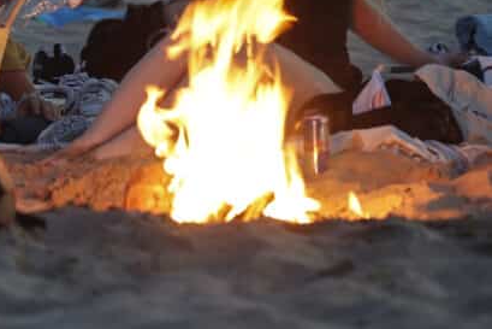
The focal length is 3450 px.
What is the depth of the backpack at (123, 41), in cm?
1256.2
